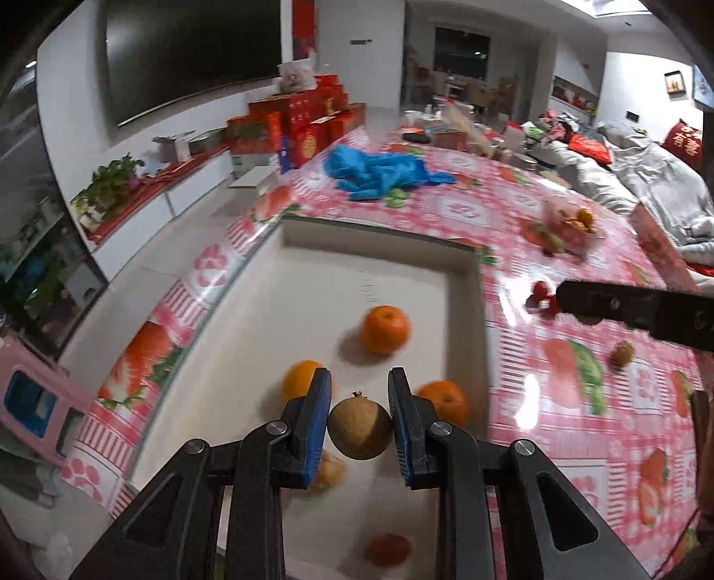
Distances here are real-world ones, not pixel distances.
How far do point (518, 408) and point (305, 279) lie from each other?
0.734 ft

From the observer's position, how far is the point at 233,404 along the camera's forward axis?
178 millimetres

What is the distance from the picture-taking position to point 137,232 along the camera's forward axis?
1.048m

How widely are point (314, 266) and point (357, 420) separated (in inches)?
7.91

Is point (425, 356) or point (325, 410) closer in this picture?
point (325, 410)

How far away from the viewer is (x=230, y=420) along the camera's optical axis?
0.556 feet

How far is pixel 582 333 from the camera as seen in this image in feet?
0.744

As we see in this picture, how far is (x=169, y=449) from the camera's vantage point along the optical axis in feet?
0.471

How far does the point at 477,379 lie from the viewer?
0.590 ft

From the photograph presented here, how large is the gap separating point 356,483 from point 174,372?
14.3 centimetres

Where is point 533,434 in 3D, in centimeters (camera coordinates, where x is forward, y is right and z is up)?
(16.5, 13.4, -10.0)

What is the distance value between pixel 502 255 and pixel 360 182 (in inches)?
9.46

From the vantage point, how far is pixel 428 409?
3.55 inches

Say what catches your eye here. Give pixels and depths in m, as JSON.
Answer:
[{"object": "brown fruit", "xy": [359, 429], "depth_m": 0.096}, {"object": "white tray", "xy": [313, 286], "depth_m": 0.258}]

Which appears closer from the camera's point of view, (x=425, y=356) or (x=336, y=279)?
(x=425, y=356)

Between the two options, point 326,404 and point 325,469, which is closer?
point 326,404

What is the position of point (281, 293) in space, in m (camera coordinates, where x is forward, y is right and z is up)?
(0.251, -0.073, 0.011)

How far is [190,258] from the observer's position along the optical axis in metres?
1.118
